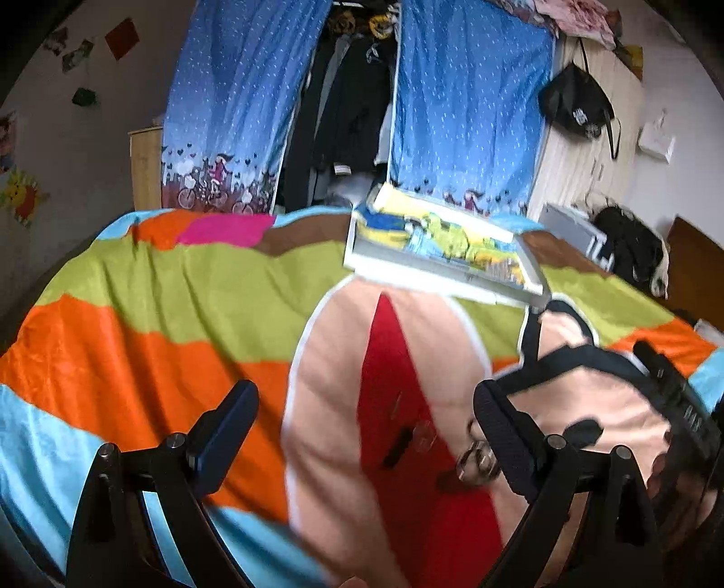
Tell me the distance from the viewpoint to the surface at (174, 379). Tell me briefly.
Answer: I'd say 0.247 metres.
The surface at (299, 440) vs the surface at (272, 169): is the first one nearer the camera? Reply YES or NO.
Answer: YES.
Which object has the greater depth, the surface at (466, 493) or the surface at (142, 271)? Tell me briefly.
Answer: The surface at (142, 271), it's more distant.
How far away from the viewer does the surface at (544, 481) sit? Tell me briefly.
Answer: It's about 0.053 metres away.
